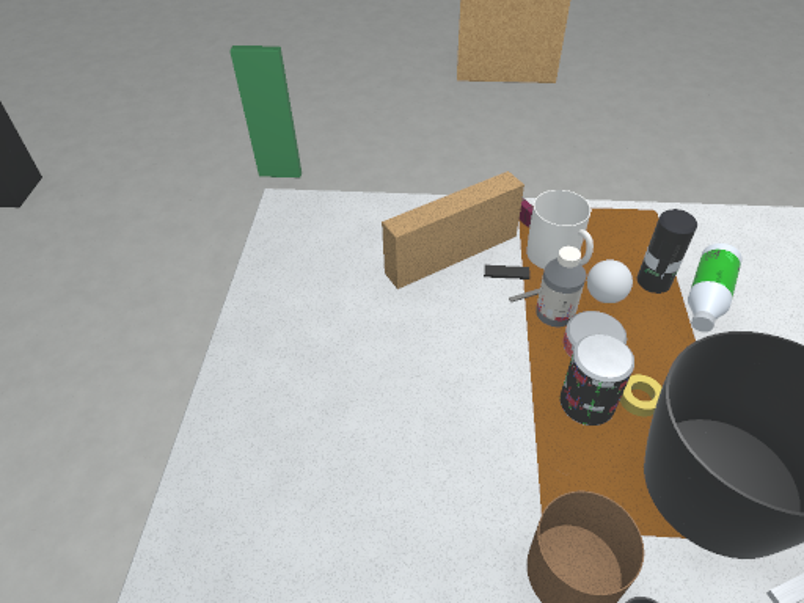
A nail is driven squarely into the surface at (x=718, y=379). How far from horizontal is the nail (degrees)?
7°
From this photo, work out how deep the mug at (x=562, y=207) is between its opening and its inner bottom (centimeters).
10 centimetres
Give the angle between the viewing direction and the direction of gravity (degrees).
42°
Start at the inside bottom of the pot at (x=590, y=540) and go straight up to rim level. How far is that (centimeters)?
9 centimetres
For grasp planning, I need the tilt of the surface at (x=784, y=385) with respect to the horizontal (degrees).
84°
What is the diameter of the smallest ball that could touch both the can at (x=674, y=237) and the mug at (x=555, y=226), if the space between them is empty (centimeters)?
8 centimetres
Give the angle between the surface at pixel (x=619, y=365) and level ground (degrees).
1°
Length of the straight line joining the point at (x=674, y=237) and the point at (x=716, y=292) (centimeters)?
10 centimetres
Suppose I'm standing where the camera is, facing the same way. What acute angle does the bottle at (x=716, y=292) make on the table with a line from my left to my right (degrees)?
62°
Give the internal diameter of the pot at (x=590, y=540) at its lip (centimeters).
10 centimetres
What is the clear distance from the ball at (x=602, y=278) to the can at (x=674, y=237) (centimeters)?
3 centimetres
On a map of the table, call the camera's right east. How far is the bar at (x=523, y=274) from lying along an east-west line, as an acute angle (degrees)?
5°
